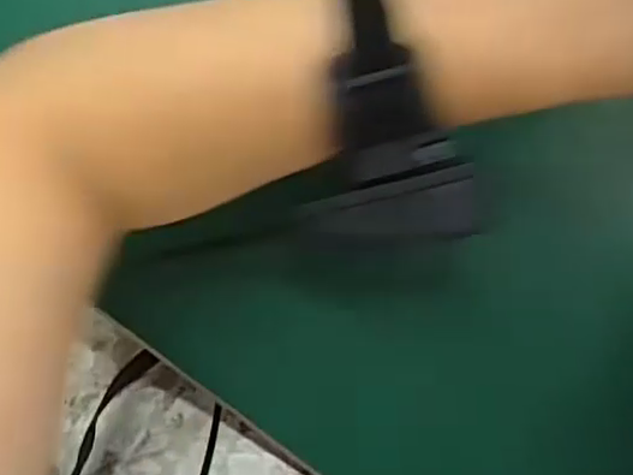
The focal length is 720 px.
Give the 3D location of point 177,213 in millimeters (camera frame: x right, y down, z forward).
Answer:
(-47, -9, 252)

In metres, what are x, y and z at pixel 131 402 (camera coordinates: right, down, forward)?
(-0.100, 0.088, 0.421)

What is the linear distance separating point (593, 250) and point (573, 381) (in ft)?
0.222

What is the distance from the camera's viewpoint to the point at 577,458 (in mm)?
364

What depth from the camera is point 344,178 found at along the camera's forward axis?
0.258 meters

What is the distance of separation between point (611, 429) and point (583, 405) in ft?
0.056

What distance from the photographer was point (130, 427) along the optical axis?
0.404 metres

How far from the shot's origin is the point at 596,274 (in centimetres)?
35.7

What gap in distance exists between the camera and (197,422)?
0.388m

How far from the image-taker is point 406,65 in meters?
0.223

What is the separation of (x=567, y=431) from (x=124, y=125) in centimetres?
27.2

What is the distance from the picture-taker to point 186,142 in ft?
0.745

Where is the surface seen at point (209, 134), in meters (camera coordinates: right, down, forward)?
(-0.033, -0.033, 0.229)

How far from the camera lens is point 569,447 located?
1.202 feet

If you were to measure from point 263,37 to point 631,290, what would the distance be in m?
0.231

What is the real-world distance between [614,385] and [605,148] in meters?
0.118

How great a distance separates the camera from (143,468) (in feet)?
1.231
